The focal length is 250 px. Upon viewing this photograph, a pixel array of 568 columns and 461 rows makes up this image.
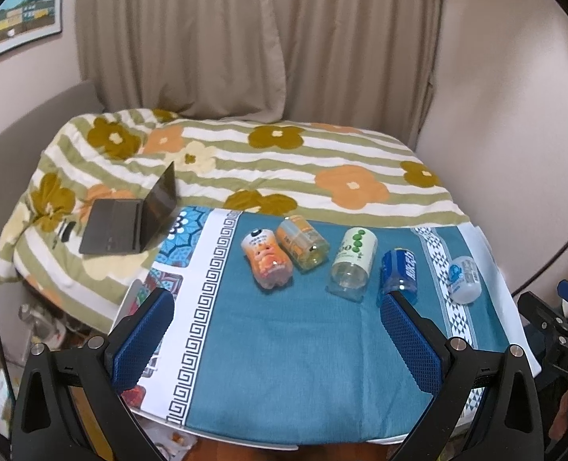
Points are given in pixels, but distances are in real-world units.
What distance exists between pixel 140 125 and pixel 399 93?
158.3 centimetres

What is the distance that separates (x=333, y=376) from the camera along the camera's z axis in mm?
287

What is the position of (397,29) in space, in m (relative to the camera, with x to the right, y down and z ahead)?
(0.677, -1.159, 0.943)

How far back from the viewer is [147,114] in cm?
119.0

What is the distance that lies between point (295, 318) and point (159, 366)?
0.21 m

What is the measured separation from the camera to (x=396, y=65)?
3.683 ft

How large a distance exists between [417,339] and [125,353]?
103 millimetres

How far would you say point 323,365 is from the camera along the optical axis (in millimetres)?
299

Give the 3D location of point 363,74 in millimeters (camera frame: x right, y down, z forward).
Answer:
(476, -915, 1181)

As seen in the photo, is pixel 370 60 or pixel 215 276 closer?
pixel 215 276

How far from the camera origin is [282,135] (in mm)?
1110

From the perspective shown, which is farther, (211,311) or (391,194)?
(391,194)

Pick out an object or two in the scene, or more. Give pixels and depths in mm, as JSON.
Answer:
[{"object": "blue tablecloth", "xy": [280, 355], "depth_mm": 307}, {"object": "open laptop", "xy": [132, 219], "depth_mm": 724}, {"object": "flowered striped cover", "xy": [280, 164], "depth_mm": 965}]

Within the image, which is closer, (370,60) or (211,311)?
(211,311)

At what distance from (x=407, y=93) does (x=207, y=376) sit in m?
1.68

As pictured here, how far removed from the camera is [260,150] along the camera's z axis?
1.04m

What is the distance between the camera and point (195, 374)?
0.899 feet

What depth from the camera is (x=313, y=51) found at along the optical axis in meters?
1.09
